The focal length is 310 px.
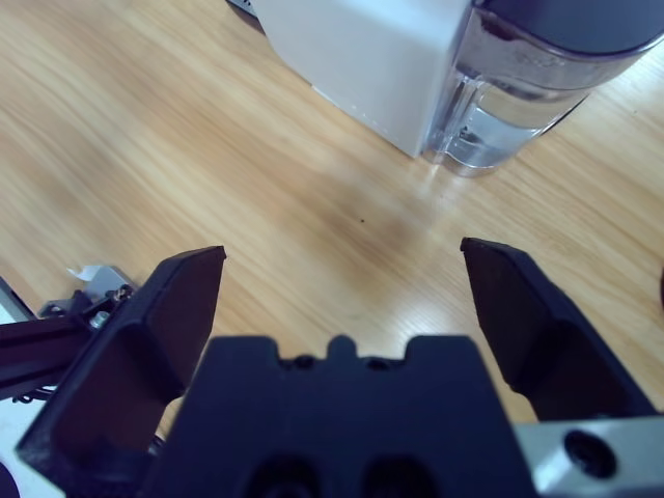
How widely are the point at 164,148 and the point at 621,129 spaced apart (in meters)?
0.436

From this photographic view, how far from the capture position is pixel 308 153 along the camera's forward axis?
0.301 meters

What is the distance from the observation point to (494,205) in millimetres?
276

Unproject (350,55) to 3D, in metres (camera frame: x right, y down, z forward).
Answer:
(0.006, -0.140, 0.206)

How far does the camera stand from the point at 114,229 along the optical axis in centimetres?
32.5

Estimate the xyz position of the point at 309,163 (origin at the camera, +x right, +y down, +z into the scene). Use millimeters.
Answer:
(-30, -98, 300)

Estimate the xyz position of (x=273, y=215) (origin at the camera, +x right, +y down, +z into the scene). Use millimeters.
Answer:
(-66, -48, 303)

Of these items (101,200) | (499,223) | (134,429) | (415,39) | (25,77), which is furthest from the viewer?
(25,77)

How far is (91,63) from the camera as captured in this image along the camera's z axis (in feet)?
1.110

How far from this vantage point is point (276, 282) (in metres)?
0.300

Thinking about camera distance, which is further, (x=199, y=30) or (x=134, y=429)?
(x=199, y=30)

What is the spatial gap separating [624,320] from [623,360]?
3.5cm

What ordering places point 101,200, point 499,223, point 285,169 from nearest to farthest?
1. point 499,223
2. point 285,169
3. point 101,200

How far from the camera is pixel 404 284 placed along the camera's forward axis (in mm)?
284

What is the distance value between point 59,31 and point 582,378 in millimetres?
568

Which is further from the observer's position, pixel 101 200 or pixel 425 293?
pixel 101 200

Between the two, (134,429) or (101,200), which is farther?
(101,200)

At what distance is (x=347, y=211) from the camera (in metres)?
0.294

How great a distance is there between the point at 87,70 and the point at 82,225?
7.03 inches

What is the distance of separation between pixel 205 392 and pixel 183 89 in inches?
14.53

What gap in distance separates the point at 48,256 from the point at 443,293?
0.422 m

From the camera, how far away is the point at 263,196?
305mm

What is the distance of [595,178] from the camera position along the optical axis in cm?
26.6
